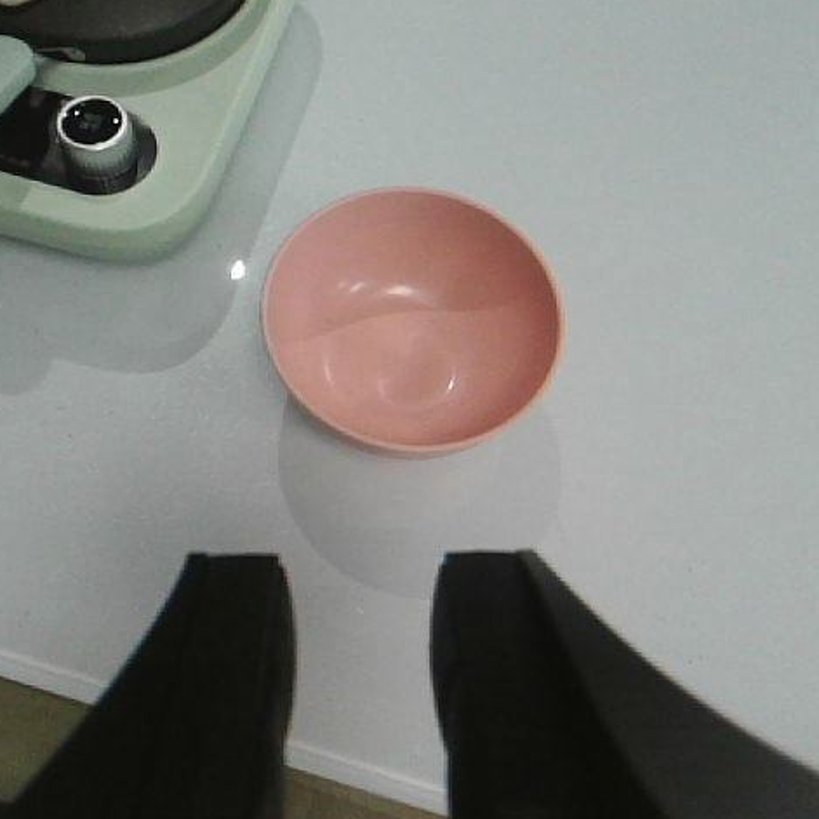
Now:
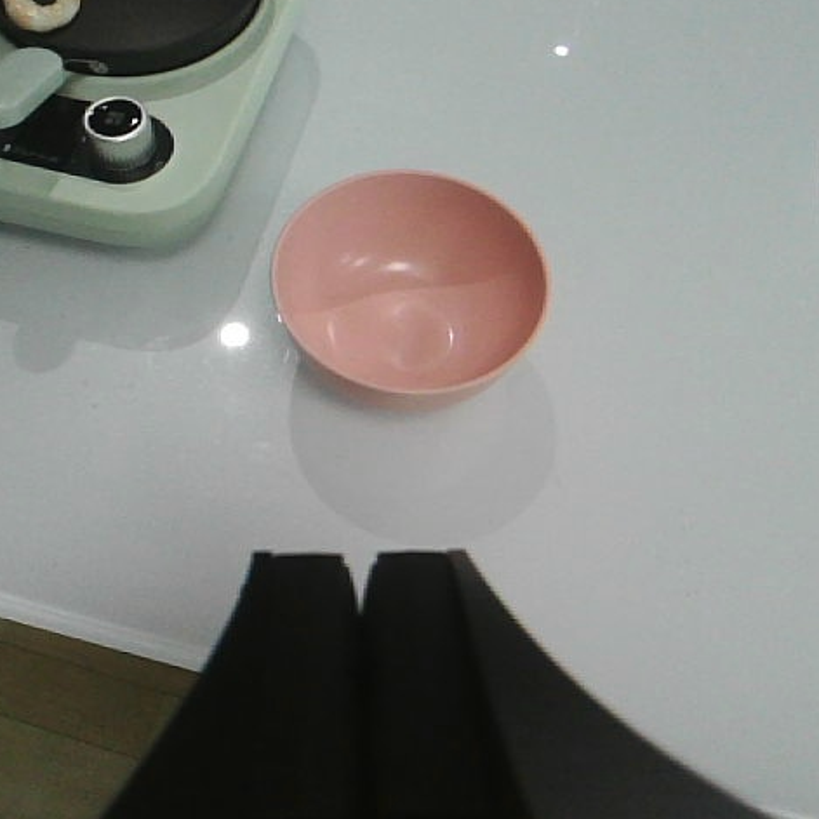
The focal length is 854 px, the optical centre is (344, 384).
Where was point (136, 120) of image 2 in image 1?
[115, 124]
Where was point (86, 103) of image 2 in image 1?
[60, 98]
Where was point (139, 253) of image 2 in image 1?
[121, 259]
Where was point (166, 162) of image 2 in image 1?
[148, 171]
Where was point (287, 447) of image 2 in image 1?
[276, 486]
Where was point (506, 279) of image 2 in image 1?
[517, 312]
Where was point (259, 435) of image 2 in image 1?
[247, 472]
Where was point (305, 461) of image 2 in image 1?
[294, 502]
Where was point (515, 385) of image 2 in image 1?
[521, 421]
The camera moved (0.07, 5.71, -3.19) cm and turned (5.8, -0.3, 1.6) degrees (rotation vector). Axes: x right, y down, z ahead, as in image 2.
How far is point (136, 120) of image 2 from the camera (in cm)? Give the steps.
In image 1: (115, 124)
Lens distortion: small
With the camera's turn undone = (115, 124) rotated by (-5.8, 0.3, -1.6) degrees = (120, 222)
Parallax in y = 222 - 120 = 102 px
Pixels from centre = 222 - 384 = -162 px
Depth = (focal length * move down - pixels from centre * move ahead) / parallax = (854 * 5.71 - (-162) * (-3.19)) / 102 = (4876.34 - 516.78) / 102 = 4359.56 / 102 = 42.7 cm
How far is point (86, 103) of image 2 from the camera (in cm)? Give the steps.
In image 1: (60, 98)
Lens distortion: small
With the camera's turn undone = (60, 98) rotated by (-5.8, 0.3, -1.6) degrees = (66, 199)
Parallax in y = 199 - 103 = 96 px
Pixels from centre = 199 - 384 = -185 px
Depth = (focal length * move down - pixels from centre * move ahead) / parallax = (854 * 5.71 - (-185) * (-3.19)) / 96 = (4876.34 - 590.15) / 96 = 4286.19 / 96 = 44.6 cm
